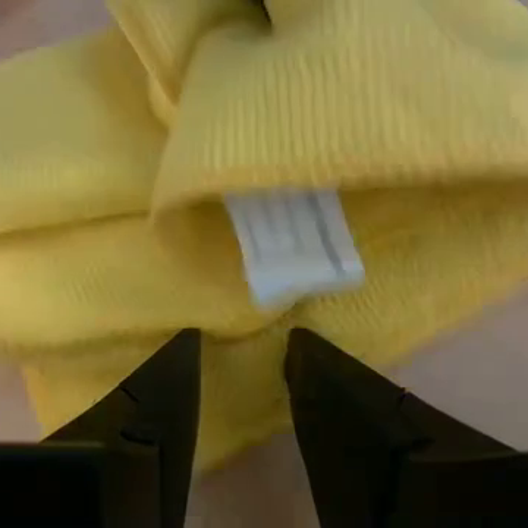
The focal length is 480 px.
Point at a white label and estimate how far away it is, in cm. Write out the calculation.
Pixel: (294, 245)
Endpoints: (242, 255), (347, 226)
Size in the image = √((347 − 242)² + (255 − 226)²) = 109 px
Real size ≈ 2.3 cm
Distance from the camera = focal length × real size / size in the image = 480 × 2.3 / 109 = 10.1 cm
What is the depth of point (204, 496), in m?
0.10
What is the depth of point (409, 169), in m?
0.08
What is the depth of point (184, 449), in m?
0.07
